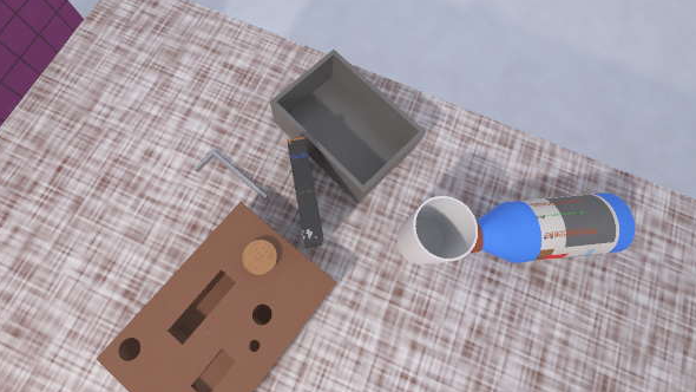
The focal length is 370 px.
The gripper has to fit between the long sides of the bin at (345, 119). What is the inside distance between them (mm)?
79
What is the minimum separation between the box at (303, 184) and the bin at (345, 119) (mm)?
4
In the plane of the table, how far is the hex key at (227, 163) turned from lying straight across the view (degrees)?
39
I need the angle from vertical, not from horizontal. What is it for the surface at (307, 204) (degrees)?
90
